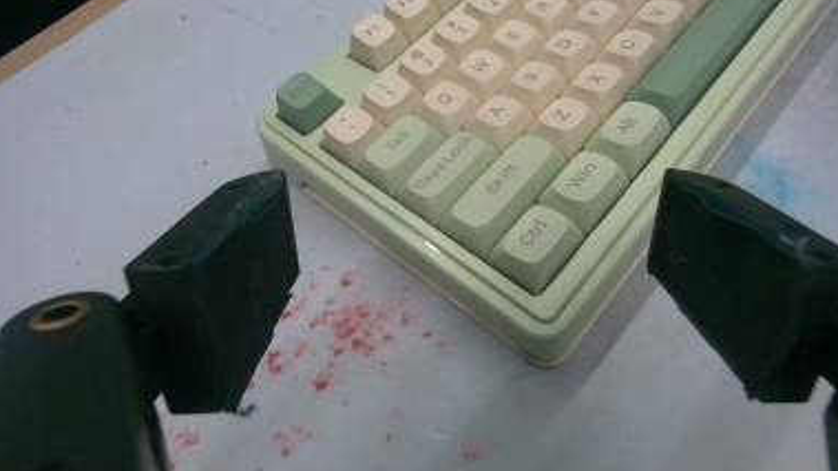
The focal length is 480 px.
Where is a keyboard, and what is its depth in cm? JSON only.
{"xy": [485, 129], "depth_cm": 15.5}
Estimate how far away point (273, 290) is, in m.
0.094
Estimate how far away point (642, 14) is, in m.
0.168
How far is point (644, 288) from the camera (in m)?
0.146
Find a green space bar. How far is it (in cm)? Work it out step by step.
Location: (690, 65)
Edge pixels: (699, 16), (737, 49)
Size in pixels = √((737 - 699)² + (49 - 16)²) = 50 px
True size ≈ 1.7 cm
Distance from the camera = focal length · true size / size in pixels = 480 · 1.7 / 50 = 16.3 cm
